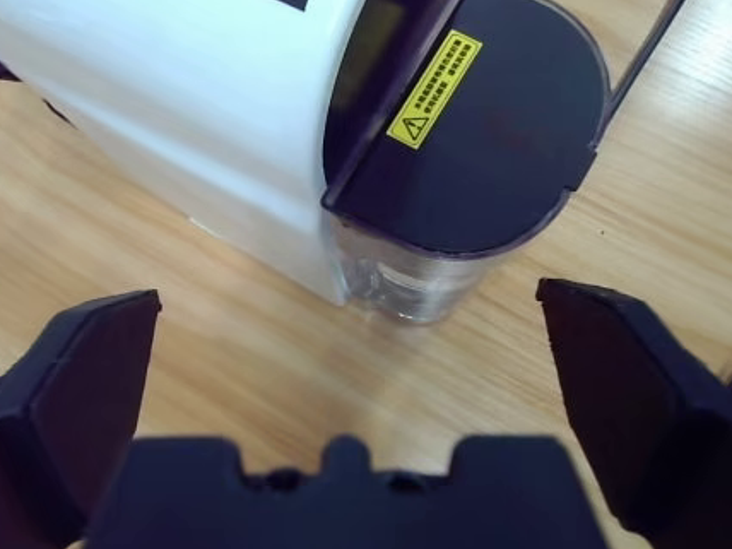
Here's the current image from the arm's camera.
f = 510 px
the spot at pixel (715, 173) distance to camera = 35.3 centimetres
